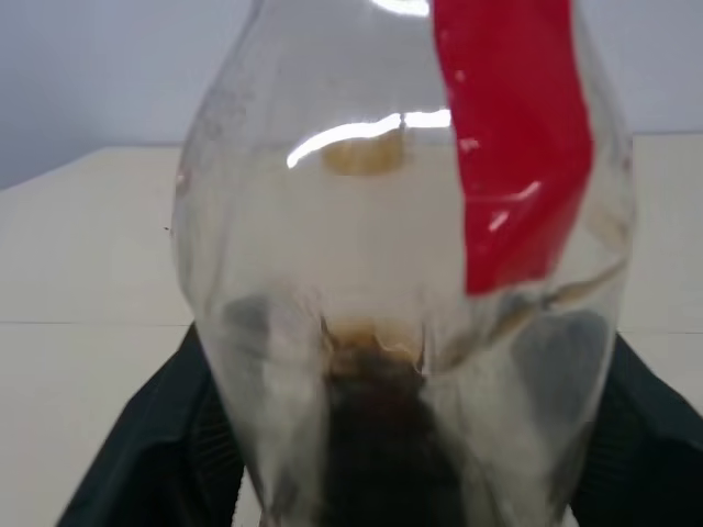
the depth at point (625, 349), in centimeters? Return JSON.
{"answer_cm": 7.7}
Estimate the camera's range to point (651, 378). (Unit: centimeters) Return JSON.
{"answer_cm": 7.2}
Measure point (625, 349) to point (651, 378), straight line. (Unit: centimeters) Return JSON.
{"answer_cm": 0.6}
